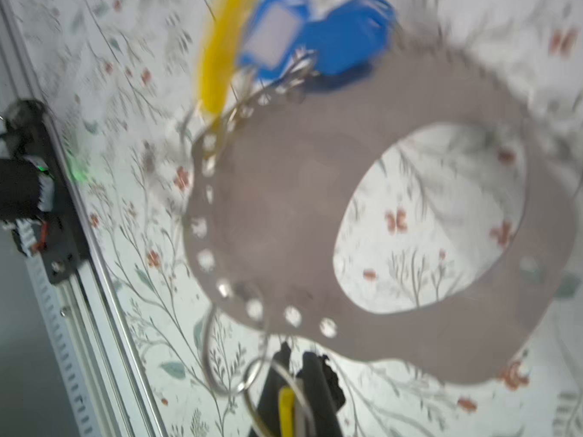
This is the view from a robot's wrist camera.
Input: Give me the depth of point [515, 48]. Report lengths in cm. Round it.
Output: 14 cm
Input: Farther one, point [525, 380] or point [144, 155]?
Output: point [144, 155]
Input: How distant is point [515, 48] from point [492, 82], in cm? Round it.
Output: 2 cm
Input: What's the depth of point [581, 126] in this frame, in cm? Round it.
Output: 13 cm
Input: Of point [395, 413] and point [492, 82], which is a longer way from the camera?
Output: point [395, 413]
